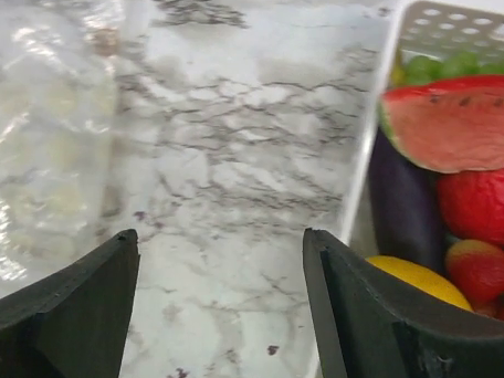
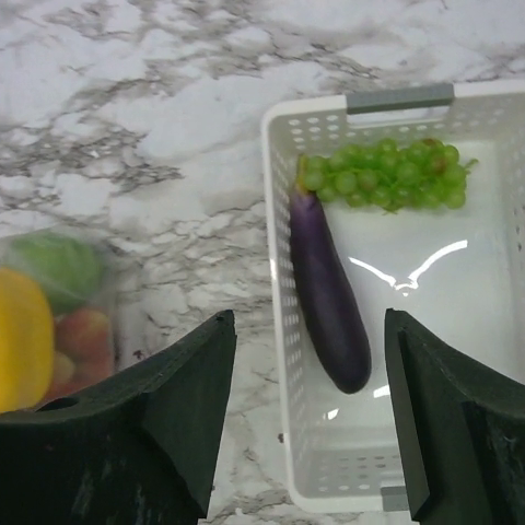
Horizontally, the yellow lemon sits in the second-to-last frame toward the right.
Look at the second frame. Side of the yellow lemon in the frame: left.
